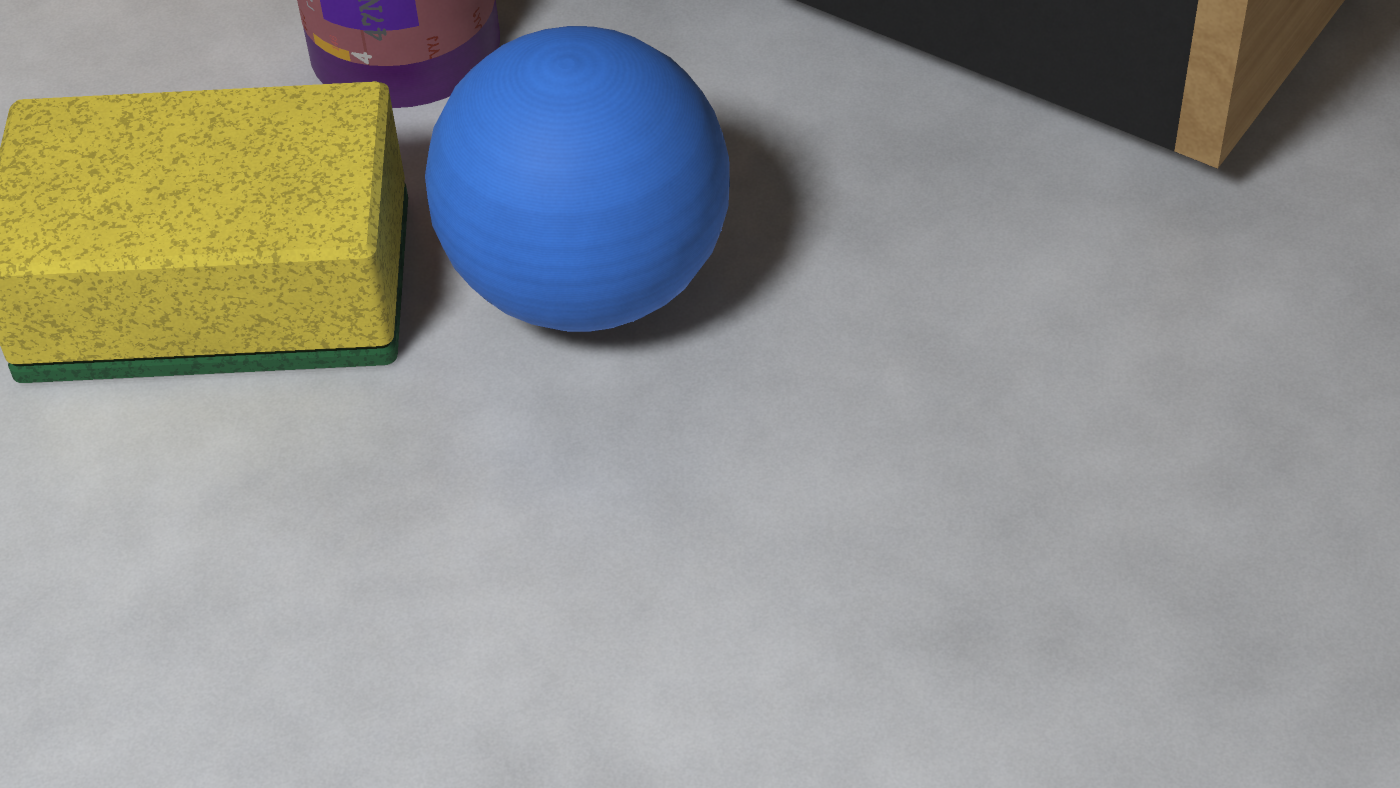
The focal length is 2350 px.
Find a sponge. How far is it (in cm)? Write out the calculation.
Position in the image: (201, 232)
Edge pixels: (195, 91), (209, 373)
Apparent size = sqrt((209 - 195)^2 + (373 - 91)^2) = 282 px
Actual size ≈ 7.0 cm
Distance from the camera = focal length * actual size / apparent size = 2350 * 7.0 / 282 = 58.3 cm
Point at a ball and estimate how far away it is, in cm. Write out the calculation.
Position in the image: (577, 178)
Edge pixels: (425, 179), (729, 179)
Apparent size = 729 - 425 = 304 px
Actual size ≈ 7.1 cm
Distance from the camera = focal length * actual size / apparent size = 2350 * 7.1 / 304 = 54.9 cm
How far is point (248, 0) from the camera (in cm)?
66.7
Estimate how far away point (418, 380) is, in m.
0.569
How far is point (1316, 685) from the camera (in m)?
0.503
